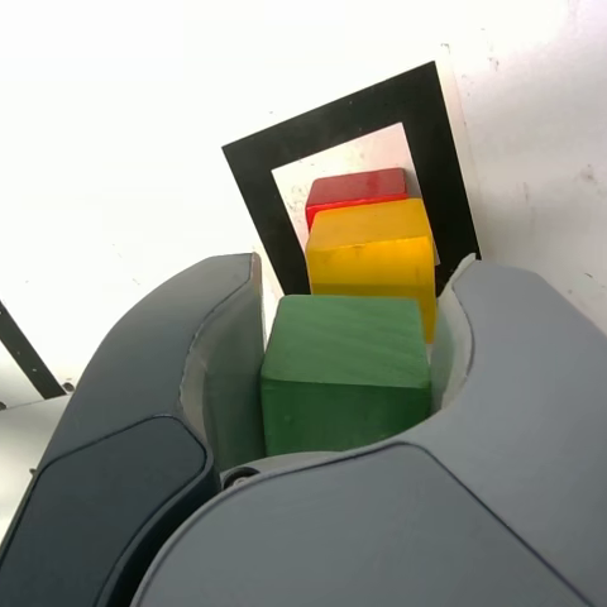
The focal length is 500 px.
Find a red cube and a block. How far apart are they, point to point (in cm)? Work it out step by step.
Red cube: pixel (374, 186), depth ≈ 20.3 cm
Block: pixel (372, 249), depth ≈ 15.7 cm
Offset in the image plane ≈ 3.3 cm
Depth offset = 20.3 - 15.7 = 4.6 cm
Distance = sqrt(offset in the image plane^2 + depth offset^2) = sqrt(3.3^2 + 4.6^2) = 5.7 cm
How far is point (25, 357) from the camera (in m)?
0.321
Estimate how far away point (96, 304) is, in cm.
28.8
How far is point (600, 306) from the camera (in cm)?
23.2
